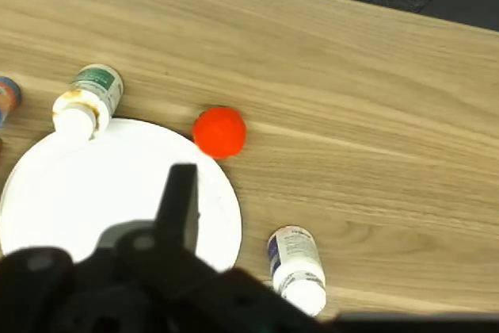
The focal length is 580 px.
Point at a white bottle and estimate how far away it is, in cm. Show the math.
Position in the image: (297, 273)
Opposite edges: (271, 275), (321, 267)
Span in the image = √((321 − 271)² + (275 − 267)²) = 51 px
Actual span ≈ 4.6 cm
Distance from the camera = focal length × actual span / span in the image = 580 × 4.6 / 51 = 52.3 cm
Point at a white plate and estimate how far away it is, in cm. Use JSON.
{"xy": [82, 187], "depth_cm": 53.7}
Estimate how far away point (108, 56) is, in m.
0.502
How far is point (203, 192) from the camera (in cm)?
54.3
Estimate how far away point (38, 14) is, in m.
0.487
